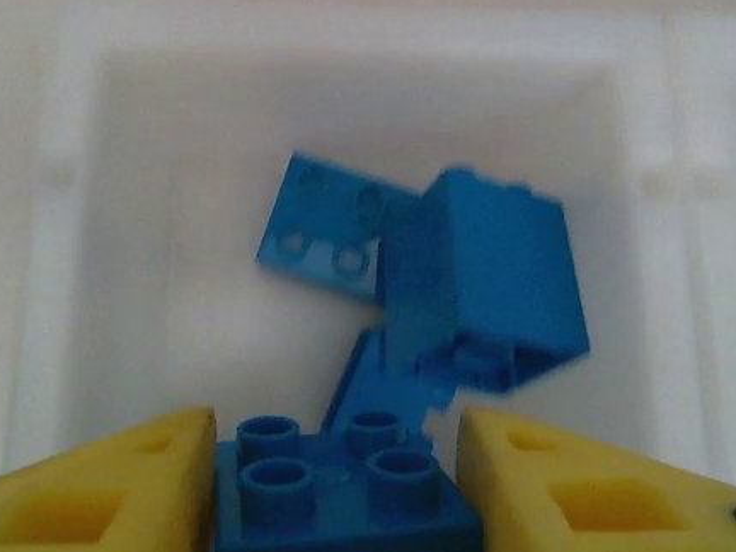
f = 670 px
Is the blue brick at (331, 520) less than 0.84 cm from the gripper's fingertips? (yes/no)
No
